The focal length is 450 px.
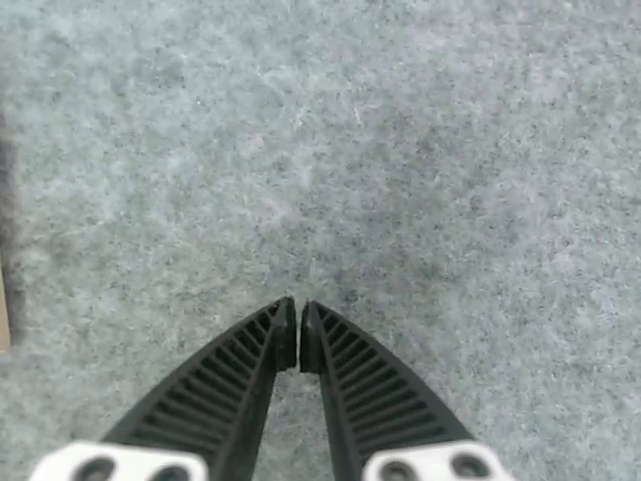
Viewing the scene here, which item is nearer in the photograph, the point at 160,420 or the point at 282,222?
the point at 160,420

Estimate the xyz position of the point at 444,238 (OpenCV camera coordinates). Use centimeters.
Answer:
(5.0, 0.2, 17.9)

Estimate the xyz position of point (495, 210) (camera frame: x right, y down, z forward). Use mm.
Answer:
(73, -10, 186)

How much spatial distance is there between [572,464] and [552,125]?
13.5 centimetres

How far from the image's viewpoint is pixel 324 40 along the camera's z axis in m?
0.19

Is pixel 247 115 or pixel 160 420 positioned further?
pixel 247 115

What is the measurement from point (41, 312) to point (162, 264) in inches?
1.59

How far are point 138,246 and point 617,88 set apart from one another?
219 mm

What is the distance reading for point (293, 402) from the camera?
0.506 ft

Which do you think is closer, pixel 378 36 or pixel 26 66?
pixel 26 66

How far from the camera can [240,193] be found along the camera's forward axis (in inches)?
6.68

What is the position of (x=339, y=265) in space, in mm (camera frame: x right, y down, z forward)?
(9, 11, 169)

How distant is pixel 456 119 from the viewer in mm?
193

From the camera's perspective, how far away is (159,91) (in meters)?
0.17

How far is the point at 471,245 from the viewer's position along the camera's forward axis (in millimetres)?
180

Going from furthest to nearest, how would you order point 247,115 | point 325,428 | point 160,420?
point 247,115 → point 325,428 → point 160,420

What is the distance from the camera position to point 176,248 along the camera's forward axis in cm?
16.1

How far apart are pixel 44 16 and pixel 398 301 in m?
0.17

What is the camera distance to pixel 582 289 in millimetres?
182

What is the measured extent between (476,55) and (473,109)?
27 mm

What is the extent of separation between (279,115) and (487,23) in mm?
108

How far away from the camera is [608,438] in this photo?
0.17 meters

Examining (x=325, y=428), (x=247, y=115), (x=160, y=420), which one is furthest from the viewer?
(x=247, y=115)
